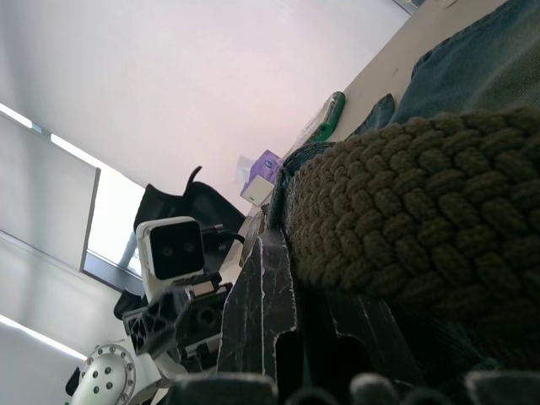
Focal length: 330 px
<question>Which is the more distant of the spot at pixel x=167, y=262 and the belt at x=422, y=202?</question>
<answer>The spot at pixel x=167, y=262 is the more distant one.</answer>
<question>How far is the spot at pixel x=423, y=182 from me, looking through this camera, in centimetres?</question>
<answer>Approximately 5.7 centimetres.</answer>
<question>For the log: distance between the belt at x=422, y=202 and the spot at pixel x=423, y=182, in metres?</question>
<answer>I get 0.004 metres.</answer>
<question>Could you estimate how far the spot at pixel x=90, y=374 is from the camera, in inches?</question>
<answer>Roughly 10.6 inches.</answer>
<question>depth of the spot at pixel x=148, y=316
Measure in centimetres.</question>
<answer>I'd estimate 21.4 centimetres.</answer>
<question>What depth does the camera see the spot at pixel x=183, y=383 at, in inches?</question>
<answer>That's 1.9 inches.</answer>
